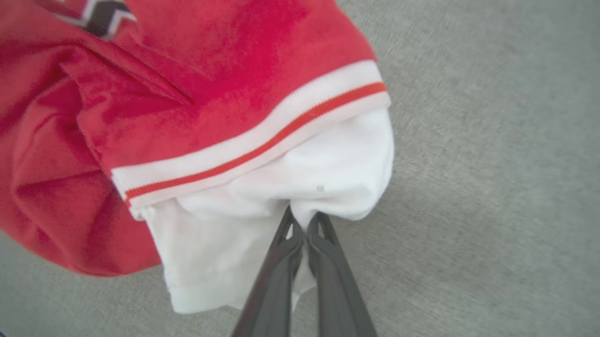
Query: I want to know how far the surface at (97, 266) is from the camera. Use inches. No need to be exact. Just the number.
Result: 4
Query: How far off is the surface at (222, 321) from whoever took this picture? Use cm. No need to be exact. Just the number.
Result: 13
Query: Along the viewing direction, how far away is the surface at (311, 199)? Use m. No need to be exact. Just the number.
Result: 0.09
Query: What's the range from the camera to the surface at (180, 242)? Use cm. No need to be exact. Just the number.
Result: 9
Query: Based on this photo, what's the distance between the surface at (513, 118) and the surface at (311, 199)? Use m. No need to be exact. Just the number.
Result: 0.13
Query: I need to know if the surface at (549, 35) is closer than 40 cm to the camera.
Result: yep
